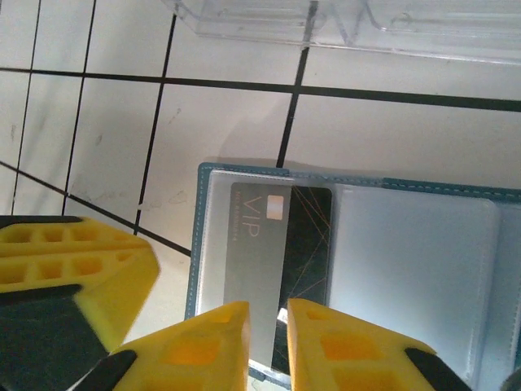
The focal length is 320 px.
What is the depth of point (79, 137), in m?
0.263
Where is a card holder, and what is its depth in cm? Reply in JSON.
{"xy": [426, 265], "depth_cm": 11.9}
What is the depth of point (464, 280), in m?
0.112
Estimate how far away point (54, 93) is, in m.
0.286
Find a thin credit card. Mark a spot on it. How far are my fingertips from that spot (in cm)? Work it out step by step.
Where the fingertips would meet: at (267, 317), depth: about 9.3 cm
Thin credit card: at (279, 227), depth: about 15.1 cm
Ahead = object depth - fingertip depth = 15.1 - 9.3 = 5.8 cm
Right of the fingertips: about 0.7 cm
Down from the fingertips: about -2.1 cm
Distance = sqrt(ahead^2 + right^2 + down^2) = sqrt(5.8^2 + 0.7^2 + (-2.1)^2) = 6.2 cm
